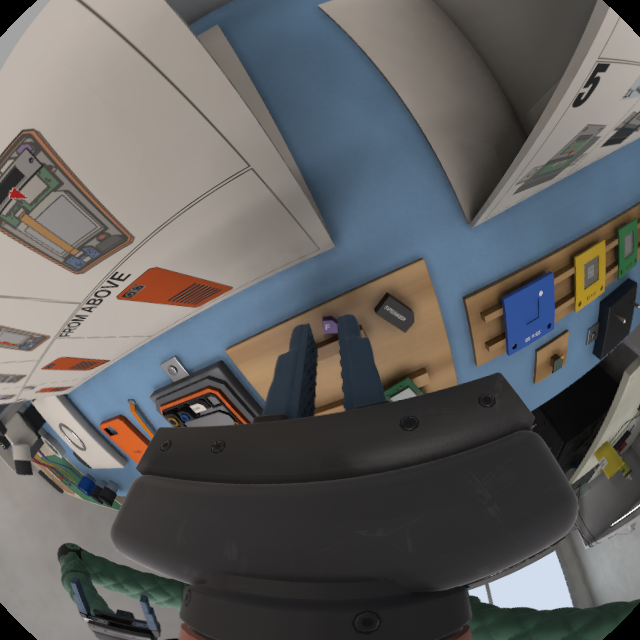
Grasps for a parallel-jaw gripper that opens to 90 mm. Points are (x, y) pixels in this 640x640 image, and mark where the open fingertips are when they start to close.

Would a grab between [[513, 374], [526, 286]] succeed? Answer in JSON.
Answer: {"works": false, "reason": "finger_hits_object"}

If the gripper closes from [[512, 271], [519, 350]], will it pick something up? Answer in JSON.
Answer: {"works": true}

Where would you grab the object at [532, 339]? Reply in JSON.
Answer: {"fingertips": [[523, 265], [527, 347]]}

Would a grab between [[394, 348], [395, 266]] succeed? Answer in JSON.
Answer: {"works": true}

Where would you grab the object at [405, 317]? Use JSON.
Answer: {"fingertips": [[378, 331], [412, 289]]}

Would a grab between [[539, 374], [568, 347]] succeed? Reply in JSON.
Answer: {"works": true}

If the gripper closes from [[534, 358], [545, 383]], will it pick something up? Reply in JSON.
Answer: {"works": false, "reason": "misses"}

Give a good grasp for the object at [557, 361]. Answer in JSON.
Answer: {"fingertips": [[542, 371], [565, 349]]}

